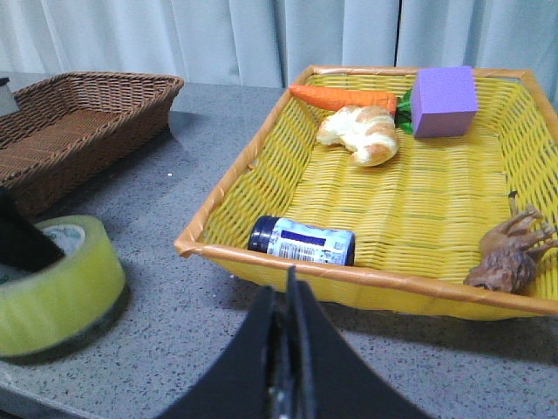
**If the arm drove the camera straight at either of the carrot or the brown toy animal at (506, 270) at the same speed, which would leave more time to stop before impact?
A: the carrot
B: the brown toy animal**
A

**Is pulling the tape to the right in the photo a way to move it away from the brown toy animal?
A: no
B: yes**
A

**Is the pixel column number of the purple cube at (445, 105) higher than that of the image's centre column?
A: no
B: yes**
B

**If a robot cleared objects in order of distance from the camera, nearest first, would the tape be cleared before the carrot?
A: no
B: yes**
B

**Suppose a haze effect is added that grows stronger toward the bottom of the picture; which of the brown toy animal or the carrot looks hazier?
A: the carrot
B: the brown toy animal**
B

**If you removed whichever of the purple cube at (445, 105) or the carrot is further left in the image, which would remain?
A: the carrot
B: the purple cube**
B

